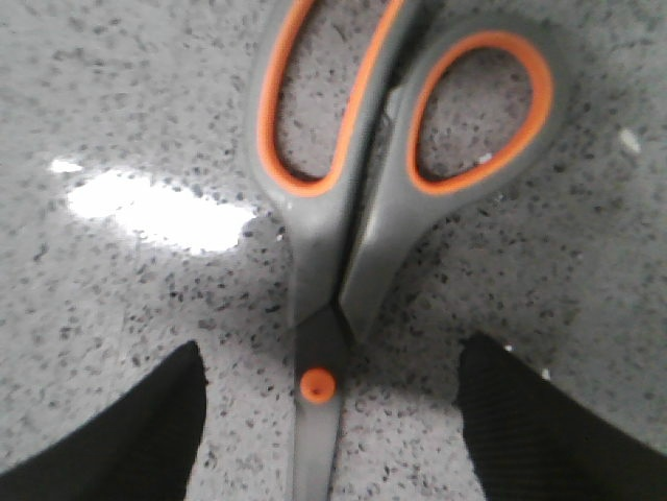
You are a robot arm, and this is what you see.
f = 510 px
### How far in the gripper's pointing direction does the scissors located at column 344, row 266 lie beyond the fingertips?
Around 34 mm forward.

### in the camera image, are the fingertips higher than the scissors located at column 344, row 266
No.

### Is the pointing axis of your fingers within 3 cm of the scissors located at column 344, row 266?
yes

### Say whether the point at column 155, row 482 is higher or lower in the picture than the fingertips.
The point at column 155, row 482 is lower in the picture.

